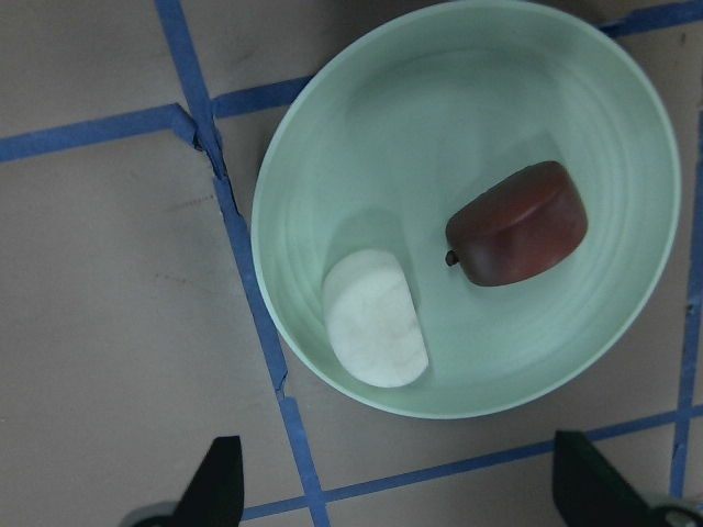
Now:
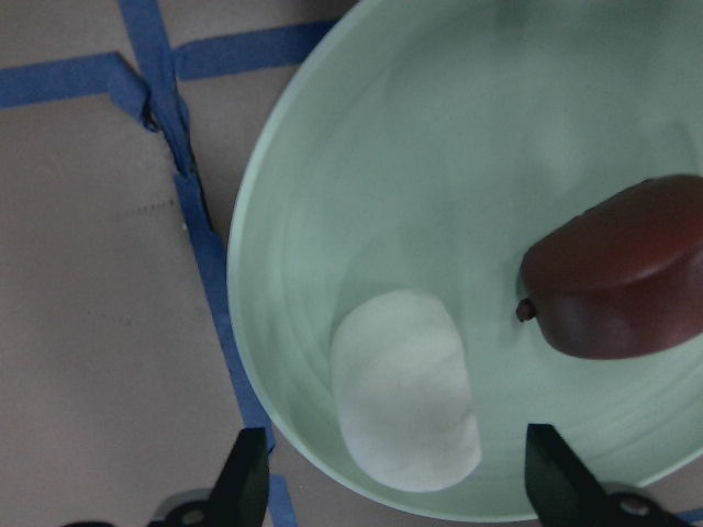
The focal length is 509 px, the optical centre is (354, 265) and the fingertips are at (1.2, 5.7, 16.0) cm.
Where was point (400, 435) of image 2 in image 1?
[368, 340]
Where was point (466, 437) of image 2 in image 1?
[414, 343]
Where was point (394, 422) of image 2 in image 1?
[364, 330]
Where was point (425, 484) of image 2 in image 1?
[390, 379]
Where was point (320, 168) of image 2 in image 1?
[307, 168]
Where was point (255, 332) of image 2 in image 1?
[270, 278]
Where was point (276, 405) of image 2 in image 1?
[285, 327]
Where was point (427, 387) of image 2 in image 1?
[383, 305]
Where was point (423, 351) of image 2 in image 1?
[379, 282]
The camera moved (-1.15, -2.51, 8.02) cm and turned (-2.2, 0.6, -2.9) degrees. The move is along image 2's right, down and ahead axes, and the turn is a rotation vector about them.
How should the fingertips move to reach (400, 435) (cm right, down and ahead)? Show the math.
In image 1: (368, 340)
Lens distortion: small
With the camera's turn undone = (368, 340) rotated by (2.2, -0.6, 2.9) degrees = (359, 321)
Shift in y = 321 - 435 = -114 px
Pixels from centre = 321 - 265 = 56 px
Depth = (focal length * move down - pixels from centre * move ahead) / shift = (509 * (-2.51) - 56 * 8.02) / (-114) = (-1277.59 - 449.12) / (-114) = -1726.71 / (-114) = 15.1 cm
Right of the camera = (x - centre x) * depth / focal length = (400 - 354) * 15.1 / 509 = 1.4 cm
Down from the camera = (y - centre y) * depth / focal length = (435 - 265) * 15.1 / 509 = 5.0 cm
From the fingertips = (right, down, depth) - fingertips = (1.4, 5.0, 15.1) - (1.2, 5.7, 16.0) = (0.2, -0.7, -0.9) cm
Between the fingers? yes
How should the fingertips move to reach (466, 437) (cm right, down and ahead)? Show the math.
In image 1: (414, 343)
Lens distortion: small
With the camera's turn undone = (414, 343) rotated by (2.2, -0.6, 2.9) degrees = (405, 326)
Shift in y = 326 - 437 = -111 px
Pixels from centre = 326 - 265 = 61 px
Depth = (focal length * move down - pixels from centre * move ahead) / shift = (509 * (-2.51) - 61 * 8.02) / (-111) = (-1277.59 - 489.22) / (-111) = -1766.81 / (-111) = 15.9 cm
Right of the camera = (x - centre x) * depth / focal length = (466 - 354) * 15.9 / 509 = 3.5 cm
Down from the camera = (y - centre y) * depth / focal length = (437 - 265) * 15.9 / 509 = 5.4 cm
From the fingertips = (right, down, depth) - fingertips = (3.5, 5.4, 15.9) - (1.2, 5.7, 16.0) = (2.3, -0.3, -0.1) cm
Between the fingers? maybe
